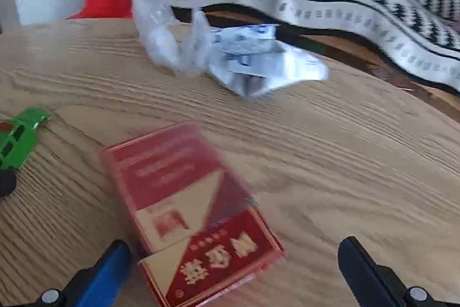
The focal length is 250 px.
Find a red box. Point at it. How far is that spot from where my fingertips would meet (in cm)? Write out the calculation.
Where the fingertips would meet: at (237, 243), depth ~ 12.9 cm
Red box: at (191, 209), depth ~ 10.6 cm
Ahead = object depth - fingertip depth = 10.6 - 12.9 = -2.3 cm
Right of the fingertips ~ -2.0 cm
Down from the fingertips ~ -2.1 cm
Distance = sqrt(ahead**2 + right**2 + down**2) = sqrt((-2.3)**2 + (-2.0)**2 + (-2.1)**2) = 3.7 cm
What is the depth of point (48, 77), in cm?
20.6
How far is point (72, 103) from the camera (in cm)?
18.1
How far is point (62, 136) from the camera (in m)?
0.158
